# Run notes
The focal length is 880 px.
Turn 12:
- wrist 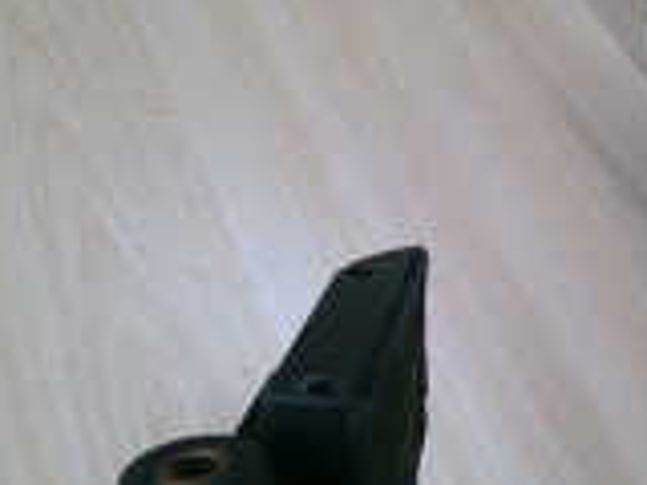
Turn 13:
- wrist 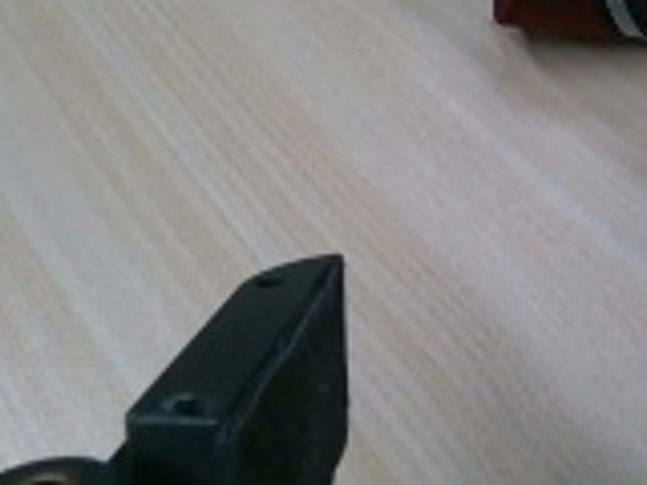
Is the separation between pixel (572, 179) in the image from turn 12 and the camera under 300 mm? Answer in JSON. {"value": true}
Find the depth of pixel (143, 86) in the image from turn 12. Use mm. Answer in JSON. {"value_mm": 268}
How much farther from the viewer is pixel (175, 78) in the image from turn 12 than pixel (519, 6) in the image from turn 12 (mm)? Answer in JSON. {"value_mm": 39}
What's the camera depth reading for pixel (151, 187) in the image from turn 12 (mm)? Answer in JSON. {"value_mm": 256}
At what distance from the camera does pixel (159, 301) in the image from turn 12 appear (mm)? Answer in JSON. {"value_mm": 243}
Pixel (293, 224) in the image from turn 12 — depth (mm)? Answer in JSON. {"value_mm": 233}
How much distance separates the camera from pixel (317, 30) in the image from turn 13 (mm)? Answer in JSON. {"value_mm": 196}
